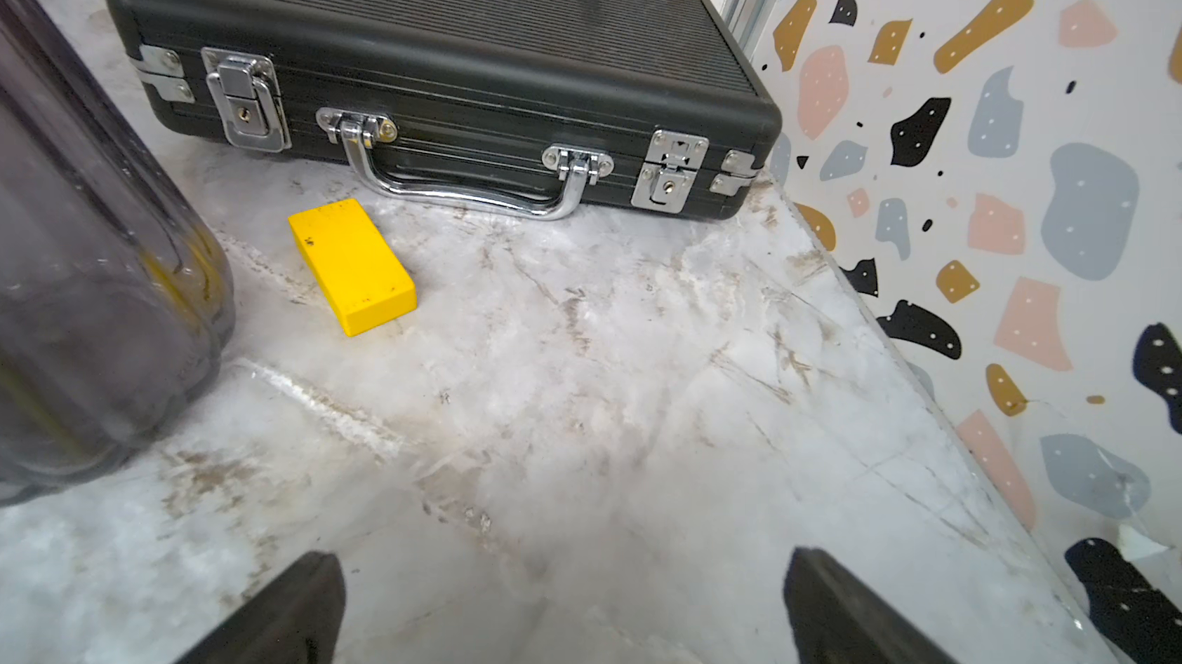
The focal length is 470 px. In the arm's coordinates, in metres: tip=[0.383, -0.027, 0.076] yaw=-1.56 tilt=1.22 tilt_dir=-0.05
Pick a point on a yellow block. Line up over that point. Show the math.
Yellow block: pixel (363, 280)
Going straight down, the gripper lands at: (533, 639)
Gap right in the picture ≈ -0.076 m
Gap up in the picture ≈ 0.107 m
Picture right, in the arm's axes = (cos(yaw), sin(yaw)) = (cos(-1.56), sin(-1.56)) = (0.011, -1.000)
Picture up, in the arm's axes = (-sin(yaw), cos(yaw)) = (1.000, 0.011)
Move = gap right × picture right + gap up × picture up = -0.076 × (0.011, -1.000) + 0.107 × (1.000, 0.011) = (0.106, 0.077) m
Goal = tip + move = (0.383, -0.027) + (0.106, 0.077) = (0.489, 0.050) m
Length of the move = √(0.106² + 0.077²) = 0.131 m
Lined up already (within 0.02 m)? 0.131 ≥ 0.02, so no
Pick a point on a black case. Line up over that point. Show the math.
Black case: pixel (514, 46)
Going straight down, the gripper lands at: (533, 639)
Gap right in the picture ≈ -0.029 m
Gap up in the picture ≈ 0.201 m
Picture right, in the arm's axes = (cos(yaw), sin(yaw)) = (cos(-1.56), sin(-1.56)) = (0.011, -1.000)
Picture up, in the arm's axes = (-sin(yaw), cos(yaw)) = (1.000, 0.011)
Move = gap right × picture right + gap up × picture up = -0.029 × (0.011, -1.000) + 0.201 × (1.000, 0.011) = (0.201, 0.031) m
Goal = tip + move = (0.383, -0.027) + (0.201, 0.031) = (0.584, 0.004) m
Length of the move = √(0.201² + 0.031²) = 0.203 m
Lined up already (within 0.02 m)? 0.203 ≥ 0.02, so no
